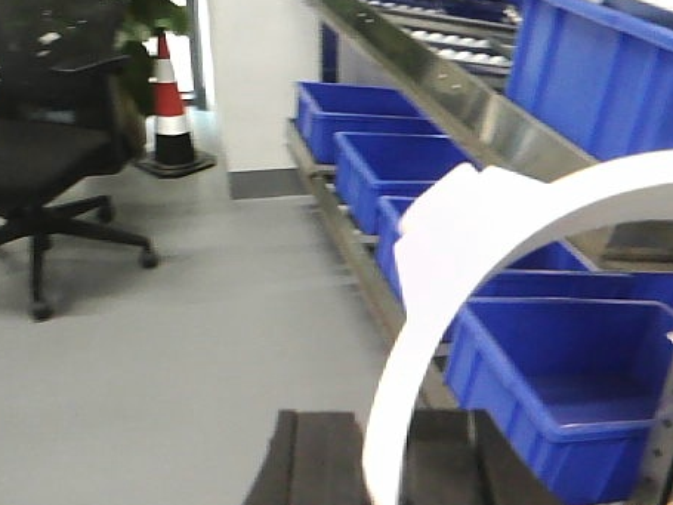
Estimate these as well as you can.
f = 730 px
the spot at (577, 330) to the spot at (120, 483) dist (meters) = 1.0
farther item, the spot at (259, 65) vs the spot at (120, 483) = spot at (259, 65)
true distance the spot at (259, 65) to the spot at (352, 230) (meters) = 1.0
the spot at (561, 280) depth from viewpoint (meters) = 1.4
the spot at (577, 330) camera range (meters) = 1.4
